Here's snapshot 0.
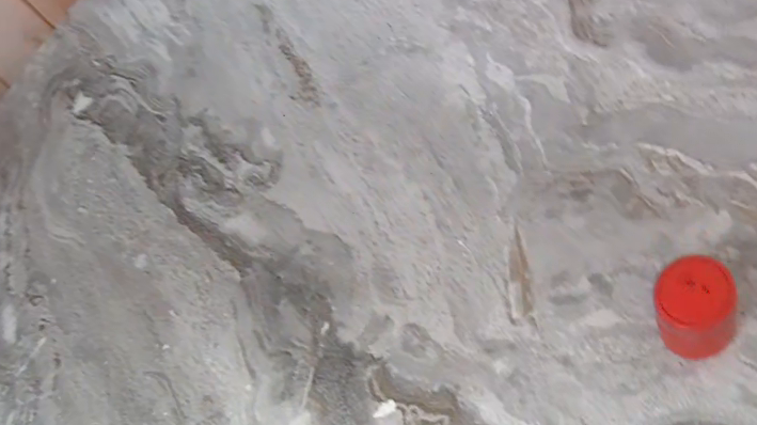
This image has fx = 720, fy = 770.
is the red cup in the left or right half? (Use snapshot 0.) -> right
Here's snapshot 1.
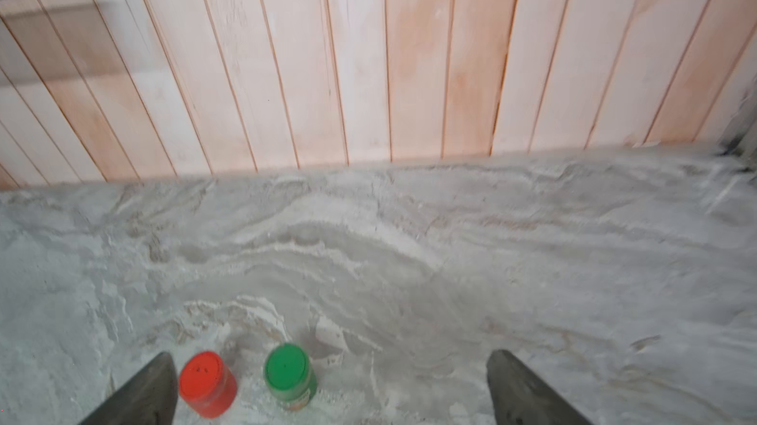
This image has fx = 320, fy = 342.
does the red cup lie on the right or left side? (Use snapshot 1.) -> left
